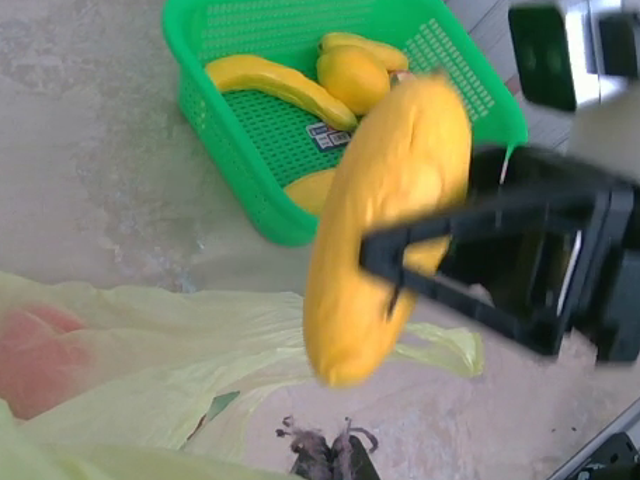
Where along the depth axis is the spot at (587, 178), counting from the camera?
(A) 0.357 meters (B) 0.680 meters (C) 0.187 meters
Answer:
C
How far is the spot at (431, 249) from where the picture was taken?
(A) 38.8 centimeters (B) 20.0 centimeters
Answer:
B
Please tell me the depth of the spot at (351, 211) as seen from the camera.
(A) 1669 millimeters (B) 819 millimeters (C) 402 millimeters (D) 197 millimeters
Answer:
D
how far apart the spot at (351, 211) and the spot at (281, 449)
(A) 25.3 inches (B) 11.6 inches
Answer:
B
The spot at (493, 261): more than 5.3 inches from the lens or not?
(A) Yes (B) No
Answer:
A
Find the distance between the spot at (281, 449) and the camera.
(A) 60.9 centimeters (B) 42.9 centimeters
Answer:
B
